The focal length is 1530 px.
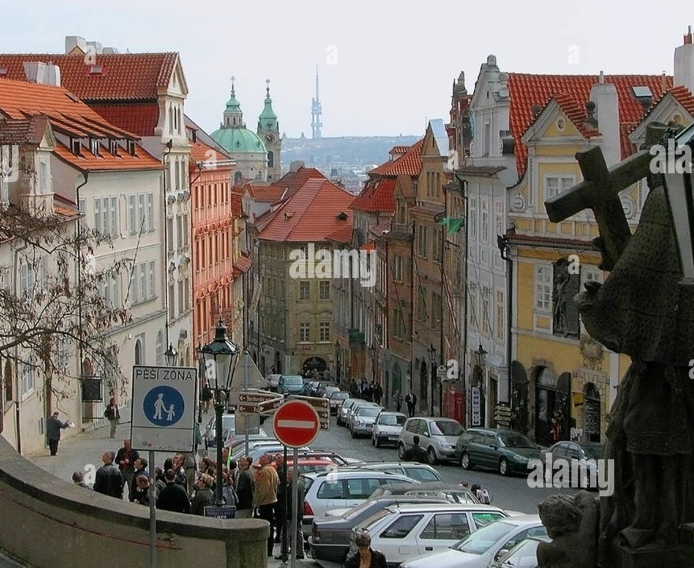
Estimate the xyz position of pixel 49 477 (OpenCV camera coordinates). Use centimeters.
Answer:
(-252, 164, 1290)

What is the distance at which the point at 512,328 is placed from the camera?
50.5 metres

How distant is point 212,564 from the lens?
11.7 meters

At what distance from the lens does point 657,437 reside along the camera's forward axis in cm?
802

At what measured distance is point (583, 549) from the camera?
8.29 m

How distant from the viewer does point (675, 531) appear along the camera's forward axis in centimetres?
806

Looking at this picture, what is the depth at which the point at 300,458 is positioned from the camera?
31669 mm

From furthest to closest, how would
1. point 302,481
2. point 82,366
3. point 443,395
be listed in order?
point 443,395 → point 82,366 → point 302,481

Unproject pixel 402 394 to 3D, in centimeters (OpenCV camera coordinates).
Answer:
(265, 526, 7272)

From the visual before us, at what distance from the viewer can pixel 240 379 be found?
26169 mm

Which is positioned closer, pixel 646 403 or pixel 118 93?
pixel 646 403

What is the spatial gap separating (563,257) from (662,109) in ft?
23.1

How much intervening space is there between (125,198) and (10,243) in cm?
2700

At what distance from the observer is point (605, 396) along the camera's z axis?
44190 mm

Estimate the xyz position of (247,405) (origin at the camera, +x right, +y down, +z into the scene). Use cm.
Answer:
(-153, 188, 2359)

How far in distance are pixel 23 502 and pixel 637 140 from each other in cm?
3206

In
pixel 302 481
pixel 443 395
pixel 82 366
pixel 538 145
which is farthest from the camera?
pixel 443 395

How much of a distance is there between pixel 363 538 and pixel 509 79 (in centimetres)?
4211

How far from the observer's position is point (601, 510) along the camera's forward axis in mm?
8373

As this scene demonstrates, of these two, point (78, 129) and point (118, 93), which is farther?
point (118, 93)

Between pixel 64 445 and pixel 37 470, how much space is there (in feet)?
101

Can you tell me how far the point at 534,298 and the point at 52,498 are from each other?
38133 millimetres

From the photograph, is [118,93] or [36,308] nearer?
[36,308]
